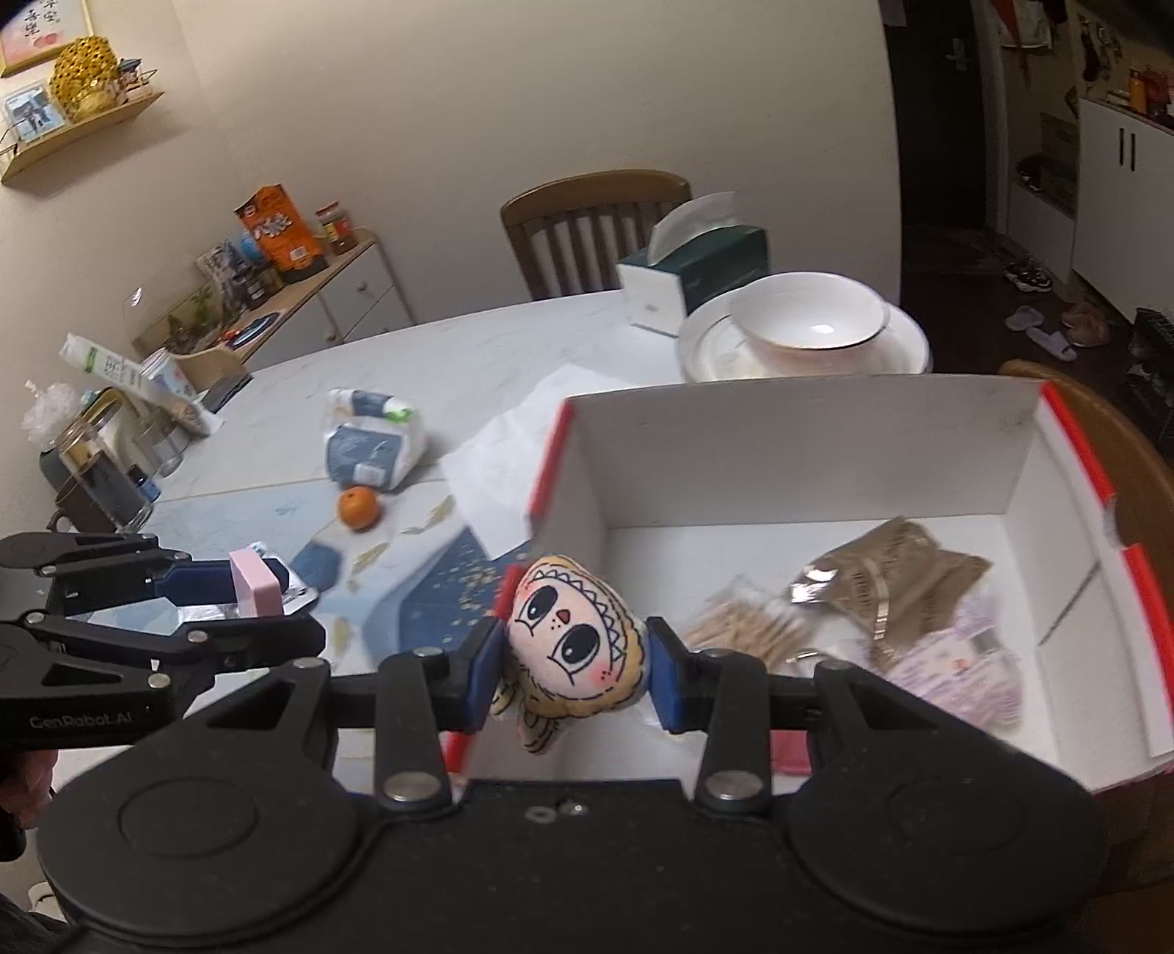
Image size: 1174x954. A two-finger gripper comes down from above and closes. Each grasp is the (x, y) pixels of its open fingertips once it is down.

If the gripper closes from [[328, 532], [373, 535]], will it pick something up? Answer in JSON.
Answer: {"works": false, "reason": "slips"}

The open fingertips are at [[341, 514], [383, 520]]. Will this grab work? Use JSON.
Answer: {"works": true}

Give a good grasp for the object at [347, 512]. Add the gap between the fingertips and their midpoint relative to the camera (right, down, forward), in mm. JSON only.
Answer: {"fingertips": [[346, 550], [381, 484]], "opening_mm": 74, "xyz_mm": [-180, 11, 440]}

